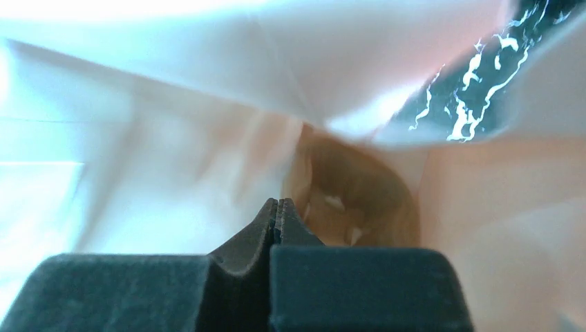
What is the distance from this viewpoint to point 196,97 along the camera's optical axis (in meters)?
0.304

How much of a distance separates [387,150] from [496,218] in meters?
0.118

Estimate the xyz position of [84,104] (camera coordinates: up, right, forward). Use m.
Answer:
(0.065, -0.210, 0.298)

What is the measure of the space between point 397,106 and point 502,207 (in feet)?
0.440

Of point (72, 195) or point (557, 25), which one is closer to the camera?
point (557, 25)

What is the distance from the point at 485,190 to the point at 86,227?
39.9 centimetres

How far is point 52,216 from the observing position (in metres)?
0.309

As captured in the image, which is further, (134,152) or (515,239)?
(134,152)

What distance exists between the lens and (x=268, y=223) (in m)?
0.107

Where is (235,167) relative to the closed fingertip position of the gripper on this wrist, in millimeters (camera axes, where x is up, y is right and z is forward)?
(20, -51, 154)

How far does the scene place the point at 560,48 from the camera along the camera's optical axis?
0.269 metres

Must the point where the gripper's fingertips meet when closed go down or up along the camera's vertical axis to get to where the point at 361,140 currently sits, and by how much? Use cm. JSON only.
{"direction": "up", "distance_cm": 4.6}

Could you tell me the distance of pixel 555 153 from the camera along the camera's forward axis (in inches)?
10.53

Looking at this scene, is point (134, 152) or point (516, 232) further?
point (134, 152)

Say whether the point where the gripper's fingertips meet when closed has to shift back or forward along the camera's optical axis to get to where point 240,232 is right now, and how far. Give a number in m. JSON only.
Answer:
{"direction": "back", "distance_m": 0.052}

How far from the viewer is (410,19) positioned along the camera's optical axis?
280 mm

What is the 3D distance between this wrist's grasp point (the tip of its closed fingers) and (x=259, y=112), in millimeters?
174

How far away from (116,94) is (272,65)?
6.33 inches

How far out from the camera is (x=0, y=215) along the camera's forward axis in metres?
0.300

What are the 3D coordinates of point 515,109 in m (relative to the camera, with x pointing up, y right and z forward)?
(0.055, 0.204, 0.272)

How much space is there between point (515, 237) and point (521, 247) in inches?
0.41

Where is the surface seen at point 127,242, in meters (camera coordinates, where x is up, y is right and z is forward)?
(-0.076, -0.172, 0.308)

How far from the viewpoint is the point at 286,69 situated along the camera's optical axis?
0.296m

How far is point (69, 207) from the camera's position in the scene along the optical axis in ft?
1.014

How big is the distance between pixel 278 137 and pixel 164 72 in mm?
130
